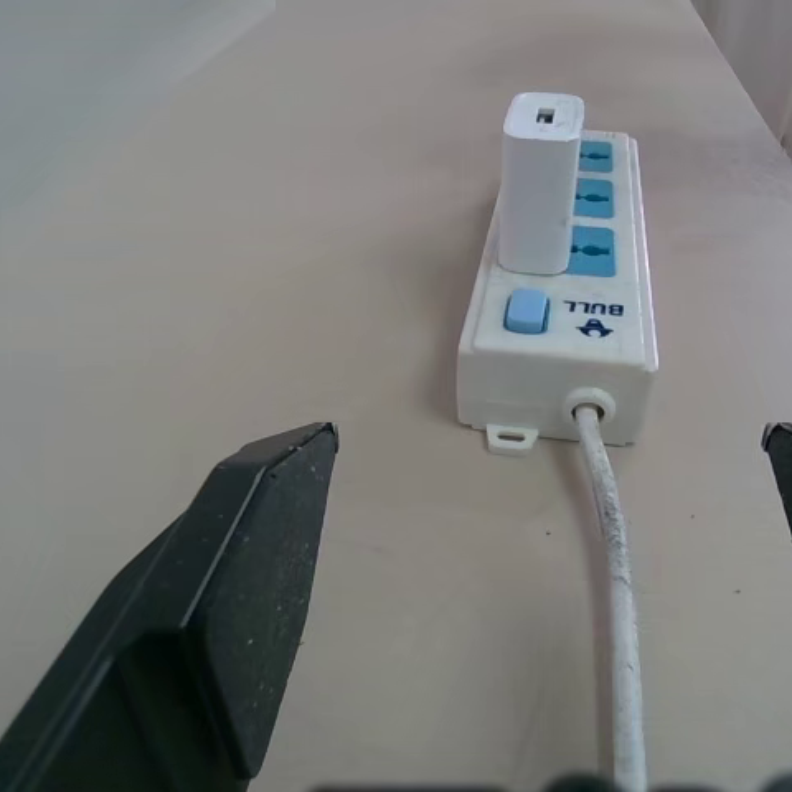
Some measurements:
Check whether the charger at 542,182 measures more than 0.4 inches from side to side. Yes or no? Yes.
Tell me how wide the blue switch button at 525,311 is. 0.5 inches.
